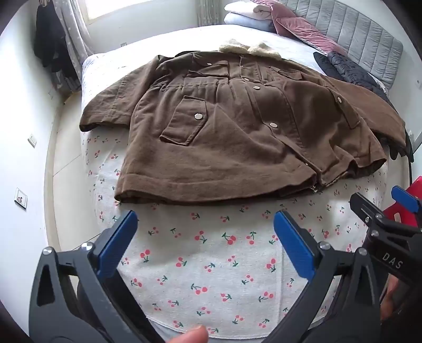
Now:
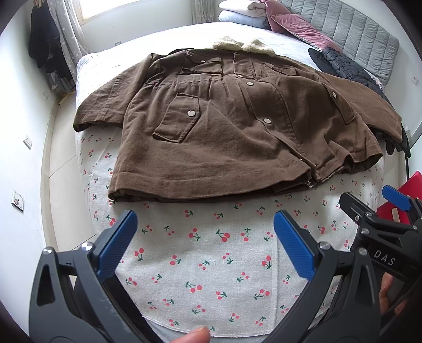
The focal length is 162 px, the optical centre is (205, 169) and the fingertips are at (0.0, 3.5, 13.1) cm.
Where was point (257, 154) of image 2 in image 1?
[263, 159]
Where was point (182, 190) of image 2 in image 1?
[190, 193]
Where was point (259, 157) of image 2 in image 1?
[266, 161]
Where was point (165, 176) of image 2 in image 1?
[173, 179]
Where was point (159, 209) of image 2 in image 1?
[166, 211]
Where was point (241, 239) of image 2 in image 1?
[247, 243]
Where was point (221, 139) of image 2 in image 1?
[228, 143]
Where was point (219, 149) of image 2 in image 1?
[226, 153]
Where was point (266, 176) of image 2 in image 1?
[272, 180]
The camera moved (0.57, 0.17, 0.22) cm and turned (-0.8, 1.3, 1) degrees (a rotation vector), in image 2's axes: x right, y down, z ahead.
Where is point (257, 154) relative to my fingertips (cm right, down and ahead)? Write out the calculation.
Same point in image 1: (263, 159)
Lens distortion: small
Corrected for the turn = (263, 159) rotated by (0.8, -1.3, -1) degrees = (259, 156)
Parallax in x = 259 − 257 = 2 px, too small to triangulate
Depth ≈ 25.6 cm
Right of the camera ≈ 8.5 cm
Down from the camera ≈ -2.4 cm
From the fingertips = (right, down, depth) − fingertips = (8.5, -2.4, 25.6) − (0.0, 3.5, 13.1) = (8.5, -5.9, 12.5) cm
If I closed now, would that point be between the fingertips? no
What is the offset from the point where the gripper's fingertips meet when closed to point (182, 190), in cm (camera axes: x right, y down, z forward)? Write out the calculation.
Same point in image 1: (190, 193)
Lens distortion: small
Corrected for the turn = (190, 193) rotated by (0.8, -1.3, -1) degrees = (187, 191)
Parallax in x = 187 − 182 = 5 px, too small to triangulate
Depth ≈ 21.9 cm
Right of the camera ≈ -3.2 cm
Down from the camera ≈ 3.0 cm
From the fingertips = (right, down, depth) − fingertips = (-3.2, 3.0, 21.9) − (0.0, 3.5, 13.1) = (-3.2, -0.5, 8.8) cm
If I closed now, would that point be between the fingertips? no
